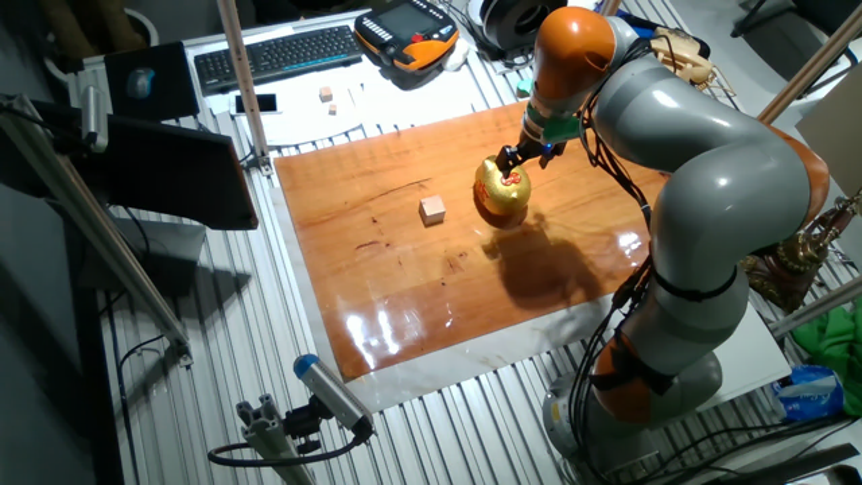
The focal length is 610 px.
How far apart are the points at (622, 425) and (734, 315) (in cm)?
26.7
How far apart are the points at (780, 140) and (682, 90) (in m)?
0.142
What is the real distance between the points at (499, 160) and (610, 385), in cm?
52.8
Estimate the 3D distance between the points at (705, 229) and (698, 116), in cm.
18.7
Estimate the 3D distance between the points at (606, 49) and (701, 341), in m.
0.468
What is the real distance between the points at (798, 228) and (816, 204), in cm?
3.4
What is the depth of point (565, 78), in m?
0.995
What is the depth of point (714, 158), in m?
0.732
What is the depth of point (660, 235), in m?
0.756
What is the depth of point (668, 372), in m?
0.901
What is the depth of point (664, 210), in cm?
73.8
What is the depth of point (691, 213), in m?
0.709
